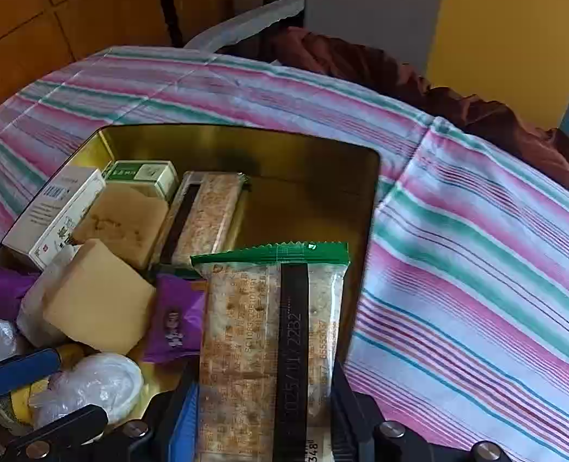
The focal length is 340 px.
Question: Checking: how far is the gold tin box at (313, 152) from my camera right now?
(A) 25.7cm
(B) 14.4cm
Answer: A

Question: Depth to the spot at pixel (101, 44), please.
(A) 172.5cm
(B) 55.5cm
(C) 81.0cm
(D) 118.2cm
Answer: C

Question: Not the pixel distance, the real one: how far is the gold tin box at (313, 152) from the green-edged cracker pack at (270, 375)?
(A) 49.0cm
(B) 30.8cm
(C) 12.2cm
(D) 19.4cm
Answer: D

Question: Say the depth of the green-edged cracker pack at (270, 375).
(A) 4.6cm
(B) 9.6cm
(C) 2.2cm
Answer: B

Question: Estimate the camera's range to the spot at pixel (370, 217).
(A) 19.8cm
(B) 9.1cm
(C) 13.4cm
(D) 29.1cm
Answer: A

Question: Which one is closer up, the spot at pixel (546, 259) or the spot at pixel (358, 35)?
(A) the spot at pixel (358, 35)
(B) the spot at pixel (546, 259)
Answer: B

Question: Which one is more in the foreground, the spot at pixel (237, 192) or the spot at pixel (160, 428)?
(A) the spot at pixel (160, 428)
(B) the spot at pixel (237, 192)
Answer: A

